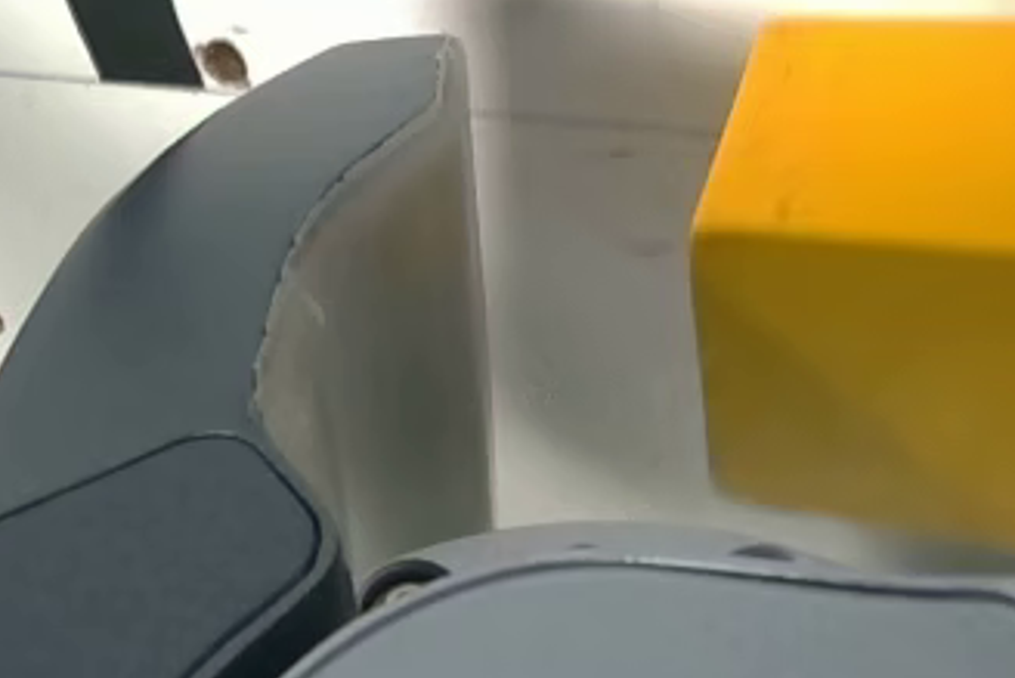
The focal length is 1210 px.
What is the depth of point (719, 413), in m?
0.122
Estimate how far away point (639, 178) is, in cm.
16.4
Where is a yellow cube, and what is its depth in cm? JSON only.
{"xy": [932, 267], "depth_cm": 10.7}
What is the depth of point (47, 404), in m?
0.080
